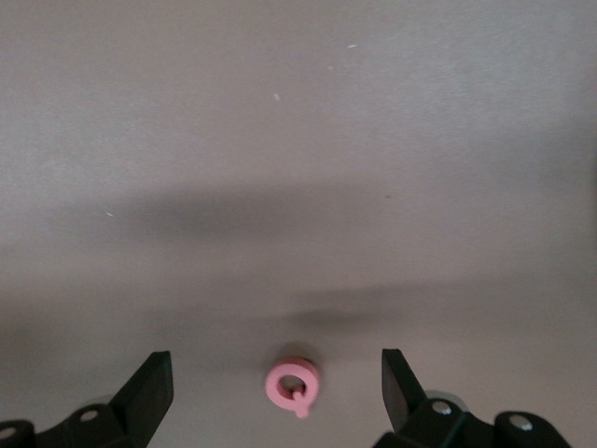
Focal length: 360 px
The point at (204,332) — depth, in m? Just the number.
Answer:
0.227
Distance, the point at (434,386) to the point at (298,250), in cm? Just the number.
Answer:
12.0
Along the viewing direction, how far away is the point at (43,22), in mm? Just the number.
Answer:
196
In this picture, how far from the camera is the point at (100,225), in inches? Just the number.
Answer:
8.6
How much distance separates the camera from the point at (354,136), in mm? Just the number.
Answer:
195
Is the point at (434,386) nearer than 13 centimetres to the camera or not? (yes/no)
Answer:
No
